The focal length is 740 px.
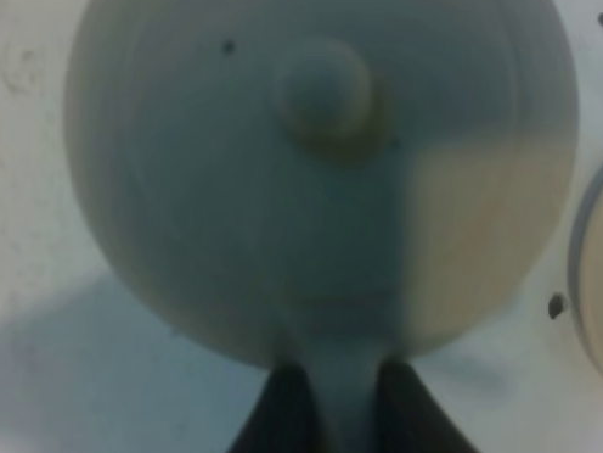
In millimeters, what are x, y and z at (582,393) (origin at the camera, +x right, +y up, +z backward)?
(109, -65, -291)

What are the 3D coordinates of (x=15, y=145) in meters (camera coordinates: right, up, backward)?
(-0.073, 0.021, -0.190)

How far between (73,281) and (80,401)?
0.105ft

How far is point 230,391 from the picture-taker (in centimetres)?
22.0

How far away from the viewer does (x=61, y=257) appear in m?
0.196

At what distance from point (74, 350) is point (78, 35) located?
82 millimetres

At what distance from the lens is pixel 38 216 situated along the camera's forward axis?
19.3 cm

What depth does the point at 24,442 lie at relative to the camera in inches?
7.67

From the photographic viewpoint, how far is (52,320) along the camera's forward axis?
0.196 m

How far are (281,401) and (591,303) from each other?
0.685 feet

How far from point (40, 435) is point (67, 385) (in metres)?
0.014

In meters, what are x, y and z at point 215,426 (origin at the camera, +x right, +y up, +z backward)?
(-0.025, -0.058, -0.218)

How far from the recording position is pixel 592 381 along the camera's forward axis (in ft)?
0.960

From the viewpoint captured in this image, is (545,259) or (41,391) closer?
(41,391)

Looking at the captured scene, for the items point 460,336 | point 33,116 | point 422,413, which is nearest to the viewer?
point 422,413

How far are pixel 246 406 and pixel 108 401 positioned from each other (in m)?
0.041

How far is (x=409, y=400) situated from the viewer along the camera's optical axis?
0.336 ft

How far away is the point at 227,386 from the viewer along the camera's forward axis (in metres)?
0.219

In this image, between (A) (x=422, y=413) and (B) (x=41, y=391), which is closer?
(A) (x=422, y=413)

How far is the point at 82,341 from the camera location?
7.86 inches

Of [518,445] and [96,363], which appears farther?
[518,445]

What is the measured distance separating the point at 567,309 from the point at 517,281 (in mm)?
34

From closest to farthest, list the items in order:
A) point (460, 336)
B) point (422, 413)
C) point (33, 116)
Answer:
1. point (422, 413)
2. point (33, 116)
3. point (460, 336)
